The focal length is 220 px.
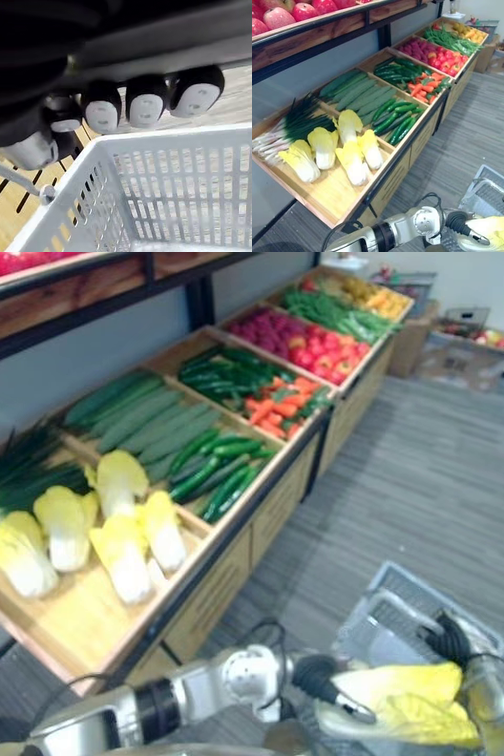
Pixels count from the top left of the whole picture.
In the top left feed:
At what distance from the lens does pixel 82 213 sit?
0.25 m

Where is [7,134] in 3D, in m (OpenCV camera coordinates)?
(-0.039, 0.003, 0.070)

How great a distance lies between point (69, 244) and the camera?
225 mm

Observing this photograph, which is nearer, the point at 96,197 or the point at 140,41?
the point at 140,41

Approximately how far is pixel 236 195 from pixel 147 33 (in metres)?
0.29

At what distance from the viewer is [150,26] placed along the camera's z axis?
0.07m

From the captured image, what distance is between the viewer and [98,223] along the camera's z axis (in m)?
0.28

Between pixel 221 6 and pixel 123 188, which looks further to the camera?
pixel 123 188

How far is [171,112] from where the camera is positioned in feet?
0.34

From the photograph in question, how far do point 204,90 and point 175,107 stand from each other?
14mm

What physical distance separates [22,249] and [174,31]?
19.0 centimetres

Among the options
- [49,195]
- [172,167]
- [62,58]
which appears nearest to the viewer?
[62,58]

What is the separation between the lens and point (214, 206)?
1.048 ft

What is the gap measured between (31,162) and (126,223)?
304 millimetres

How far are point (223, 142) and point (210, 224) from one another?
14.0cm

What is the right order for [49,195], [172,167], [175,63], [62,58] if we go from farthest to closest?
[172,167] > [49,195] > [175,63] > [62,58]

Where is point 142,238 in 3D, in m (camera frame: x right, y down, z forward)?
(0.027, 0.194, 0.381)

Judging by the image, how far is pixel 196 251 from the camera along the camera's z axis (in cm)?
35.2

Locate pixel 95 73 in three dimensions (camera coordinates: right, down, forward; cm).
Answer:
(-1.2, -2.1, 8.7)

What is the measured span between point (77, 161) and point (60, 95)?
7.02 inches

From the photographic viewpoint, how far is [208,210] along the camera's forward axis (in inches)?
12.82

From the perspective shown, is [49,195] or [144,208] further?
[144,208]

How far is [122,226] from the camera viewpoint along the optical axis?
0.35 meters
